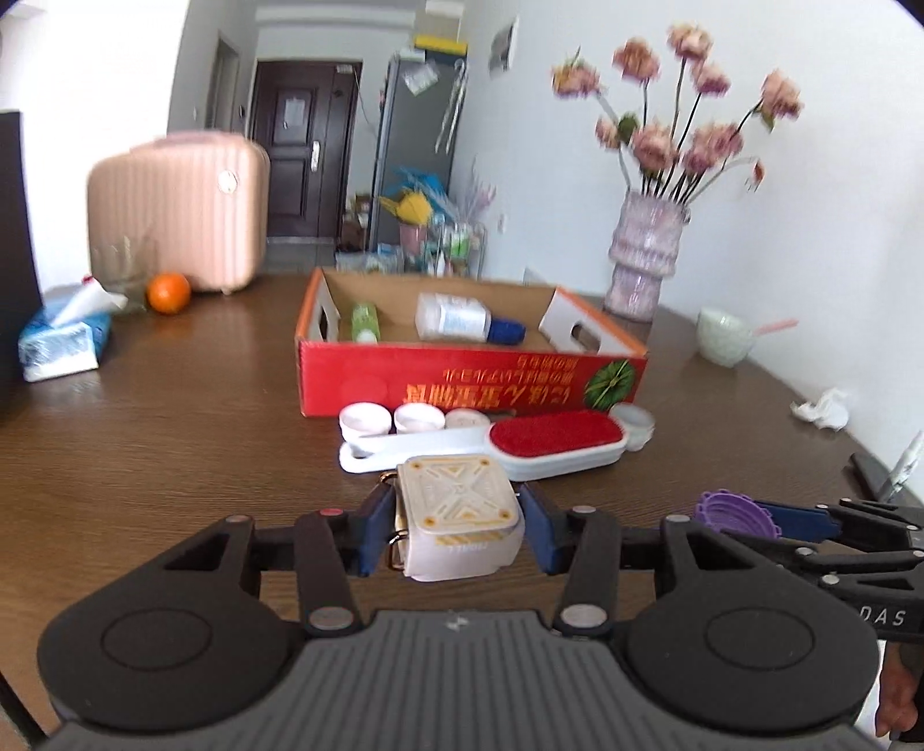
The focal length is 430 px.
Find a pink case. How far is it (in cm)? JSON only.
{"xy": [190, 194], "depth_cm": 48.1}
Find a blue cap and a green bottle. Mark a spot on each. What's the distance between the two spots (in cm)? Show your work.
Blue cap: pixel (505, 332), depth ≈ 52.8 cm
Green bottle: pixel (367, 316), depth ≈ 49.3 cm
Difference across the image ≈ 16.5 cm
Depth difference = 52.8 - 49.3 = 3.5 cm
Total distance = sqrt(difference across the image^2 + depth difference^2) = sqrt(16.5^2 + 3.5^2) = 16.9 cm
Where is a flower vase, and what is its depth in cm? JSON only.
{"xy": [646, 238], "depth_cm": 68.7}
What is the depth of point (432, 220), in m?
2.371
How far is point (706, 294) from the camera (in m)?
0.814
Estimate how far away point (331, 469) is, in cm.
29.5
